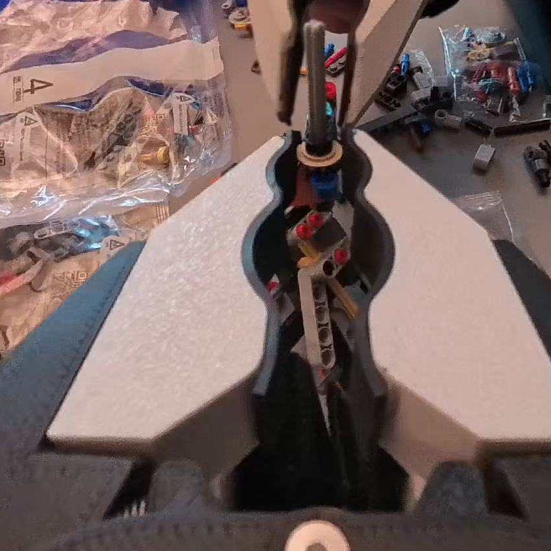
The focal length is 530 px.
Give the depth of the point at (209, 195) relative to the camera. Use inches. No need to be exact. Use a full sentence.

Relative to the camera, the point at (209, 195) sits at a depth of 4 inches.

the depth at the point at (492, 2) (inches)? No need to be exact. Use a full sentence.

The distance between the lens and the point at (492, 2) is 13 inches.

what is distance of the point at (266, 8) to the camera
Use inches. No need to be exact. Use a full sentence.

Measured from the camera, the point at (266, 8) is 6 inches away.

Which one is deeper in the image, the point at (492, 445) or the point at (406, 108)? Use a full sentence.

Between the point at (406, 108) and the point at (492, 445), the greater distance from the camera belongs to the point at (406, 108).

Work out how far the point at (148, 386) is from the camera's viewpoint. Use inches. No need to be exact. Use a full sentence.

As far as I can tell, the point at (148, 386) is 3 inches from the camera.

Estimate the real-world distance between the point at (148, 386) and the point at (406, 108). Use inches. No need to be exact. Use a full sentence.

The 3D distance between the point at (148, 386) and the point at (406, 108) comes to 11 inches.

